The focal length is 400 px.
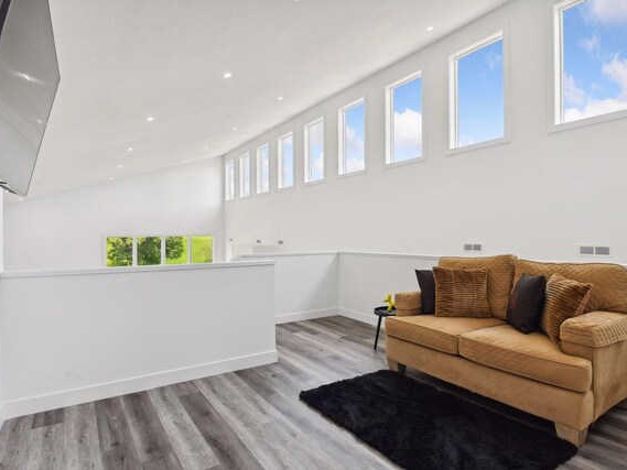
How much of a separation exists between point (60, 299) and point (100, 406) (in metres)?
0.79

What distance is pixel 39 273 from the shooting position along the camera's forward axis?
2630 millimetres

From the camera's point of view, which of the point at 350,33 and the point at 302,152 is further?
the point at 302,152

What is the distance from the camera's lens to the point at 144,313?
118 inches

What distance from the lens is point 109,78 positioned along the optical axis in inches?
134

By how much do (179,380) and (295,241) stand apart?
5.13 metres

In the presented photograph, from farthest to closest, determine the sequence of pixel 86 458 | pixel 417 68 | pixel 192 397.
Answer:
1. pixel 417 68
2. pixel 192 397
3. pixel 86 458

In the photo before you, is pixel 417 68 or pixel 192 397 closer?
pixel 192 397

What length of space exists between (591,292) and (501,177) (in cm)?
182

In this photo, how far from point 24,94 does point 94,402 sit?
2.13 metres

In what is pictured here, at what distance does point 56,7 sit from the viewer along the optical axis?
7.07 ft

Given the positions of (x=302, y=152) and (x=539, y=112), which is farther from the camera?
(x=302, y=152)

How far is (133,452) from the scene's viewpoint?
7.07 ft

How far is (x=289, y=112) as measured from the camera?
25.2 feet

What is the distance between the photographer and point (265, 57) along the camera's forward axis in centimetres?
420

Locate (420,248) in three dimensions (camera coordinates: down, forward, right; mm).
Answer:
(172, 5166, 1390)

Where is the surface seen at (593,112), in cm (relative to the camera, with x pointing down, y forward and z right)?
(-110, 360, 252)

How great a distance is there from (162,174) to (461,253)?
9.28 metres

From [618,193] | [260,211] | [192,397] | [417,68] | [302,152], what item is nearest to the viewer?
[192,397]

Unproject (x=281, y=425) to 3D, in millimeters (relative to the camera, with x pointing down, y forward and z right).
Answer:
(1186, 2461, -199)

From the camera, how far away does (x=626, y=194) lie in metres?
3.32

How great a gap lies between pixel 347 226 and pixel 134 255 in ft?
23.7

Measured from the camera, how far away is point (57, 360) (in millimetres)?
2692
